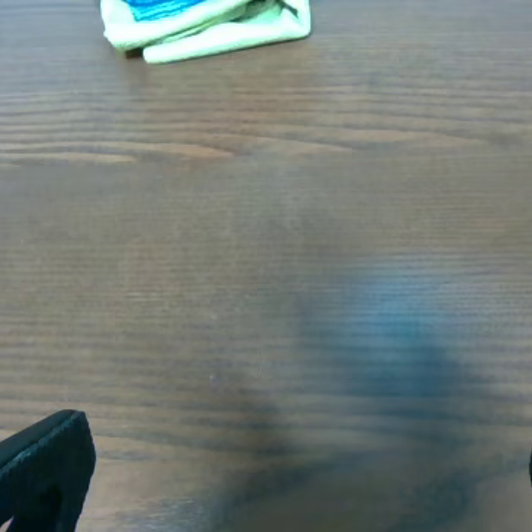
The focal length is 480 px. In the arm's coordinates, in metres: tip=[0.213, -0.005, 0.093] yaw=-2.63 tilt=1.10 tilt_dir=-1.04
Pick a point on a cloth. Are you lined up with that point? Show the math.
Cloth: at (181, 30)
Spot straight below the gripper: (310, 523)
Offset right in the image ≈ -0.097 m
Offset up in the image ≈ 0.323 m
Image right, in the arm's axes = (cos(yaw), sin(yaw)) = (cos(-2.63), sin(-2.63)) = (-0.872, -0.490)
Image up, in the arm's axes = (-sin(yaw), cos(yaw)) = (0.490, -0.872)
Move = offset right × image right + offset up × image up = -0.097 × (-0.872, -0.490) + 0.323 × (0.490, -0.872) = (0.243, -0.234) m
Target = tip + move = (0.213, -0.005) + (0.243, -0.234) = (0.456, -0.239) m
Length of the move = √(0.243² + (-0.234)²) = 0.337 m
Lined up (within 0.02 m)? 0.337 ≥ 0.02, so no
